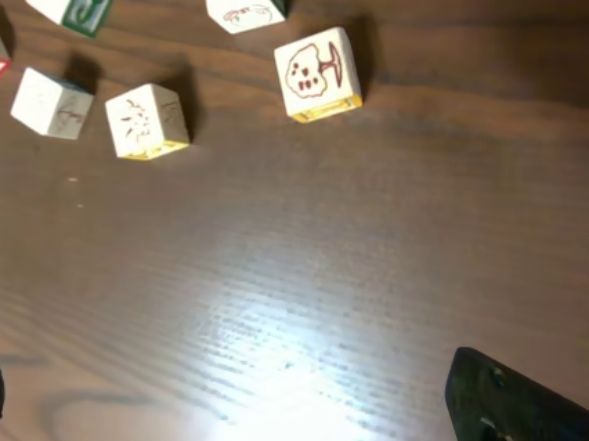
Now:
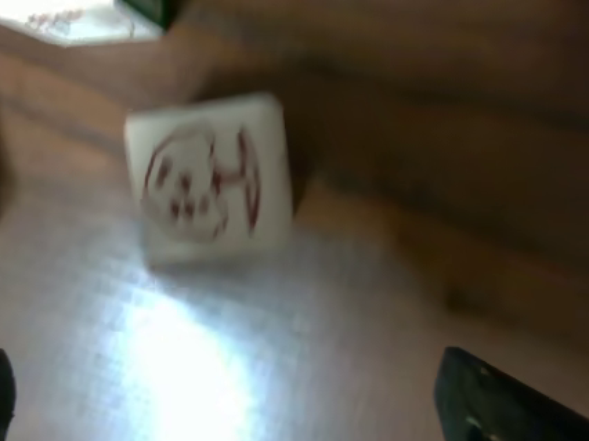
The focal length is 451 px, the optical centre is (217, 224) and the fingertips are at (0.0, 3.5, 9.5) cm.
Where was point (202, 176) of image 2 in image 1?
[313, 66]
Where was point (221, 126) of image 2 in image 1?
[320, 42]
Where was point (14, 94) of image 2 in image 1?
[205, 65]
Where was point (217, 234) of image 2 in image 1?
[323, 91]
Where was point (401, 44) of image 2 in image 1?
[409, 2]
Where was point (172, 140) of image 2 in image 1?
[298, 53]
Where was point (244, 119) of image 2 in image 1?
[330, 36]
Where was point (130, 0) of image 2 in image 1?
out of view
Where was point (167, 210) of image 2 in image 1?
[298, 85]
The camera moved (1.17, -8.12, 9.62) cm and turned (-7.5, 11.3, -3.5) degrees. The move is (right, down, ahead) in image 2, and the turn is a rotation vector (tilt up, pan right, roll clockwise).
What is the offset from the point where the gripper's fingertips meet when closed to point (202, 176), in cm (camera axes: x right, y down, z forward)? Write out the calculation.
Match in image 1: (313, 66)
Lens distortion: small
Corrected for the turn = (313, 66) rotated by (7.5, -11.3, 3.5) degrees = (237, 5)
Disparity in y = 5 - 176 = -171 px
Pixels from centre = 5 - 224 = -219 px
Depth = (focal length * move down - pixels from centre * move ahead) / disparity = (451 * (-8.12) - (-219) * 9.62) / (-171) = (-3662.12 - (-2106.78)) / (-171) = -1555.34 / (-171) = 9.1 cm
Right of the camera = (x - centre x) * depth / focal length = (202 - 217) * 9.1 / 451 = -0.3 cm
Down from the camera = (y - centre y) * depth / focal length = (176 - 224) * 9.1 / 451 = -1.0 cm
From the fingertips = (right, down, depth) - fingertips = (-0.3, -1.0, 9.1) - (0.0, 3.5, 9.5) = (-0.3, -4.5, -0.4) cm
Between the fingers? no
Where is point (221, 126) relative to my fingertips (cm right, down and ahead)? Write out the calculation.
Match in image 1: (320, 42)
Lens distortion: small
Corrected for the turn = (320, 42) rotated by (7.5, -11.3, 3.5) degrees = (246, -20)
Disparity in y = -20 - 126 = -146 px
Pixels from centre = -20 - 224 = -244 px
Depth = (focal length * move down - pixels from centre * move ahead) / disparity = (451 * (-8.12) - (-244) * 9.62) / (-146) = (-3662.12 - (-2347.28)) / (-146) = -1314.84 / (-146) = 9.0 cm
Right of the camera = (x - centre x) * depth / focal length = (221 - 217) * 9.0 / 451 = 0.1 cm
Down from the camera = (y - centre y) * depth / focal length = (126 - 224) * 9.0 / 451 = -2.0 cm
From the fingertips = (right, down, depth) - fingertips = (0.1, -2.0, 9.0) - (0.0, 3.5, 9.5) = (0.1, -5.5, -0.5) cm
Between the fingers? no
